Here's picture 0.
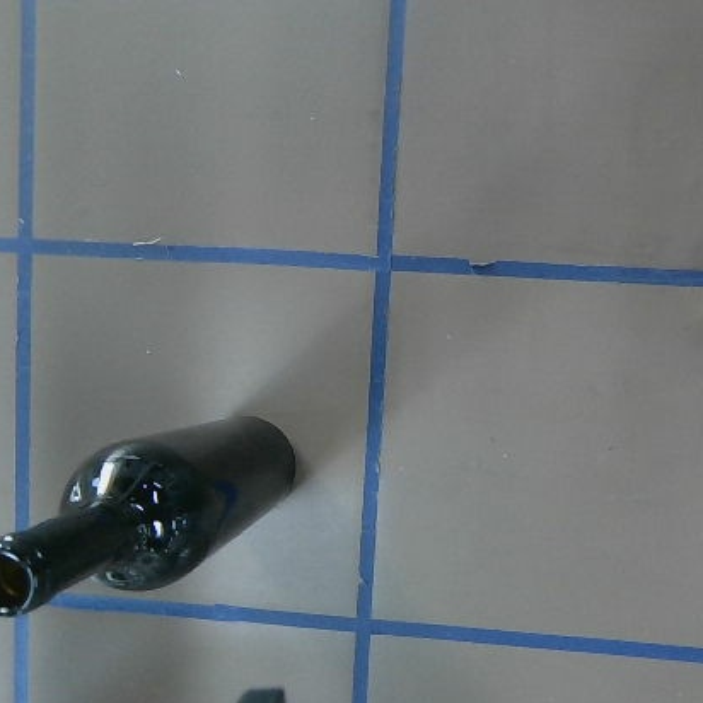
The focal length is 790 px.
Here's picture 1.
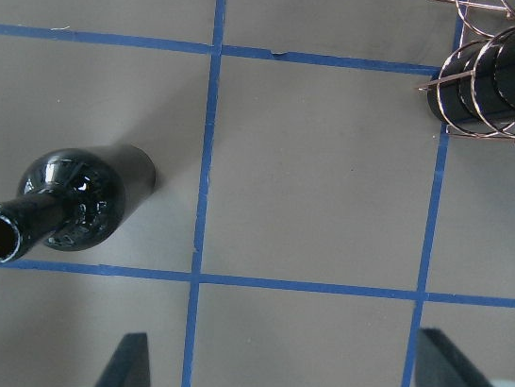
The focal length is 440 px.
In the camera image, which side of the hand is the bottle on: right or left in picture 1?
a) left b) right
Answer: a
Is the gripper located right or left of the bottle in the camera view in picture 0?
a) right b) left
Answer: a
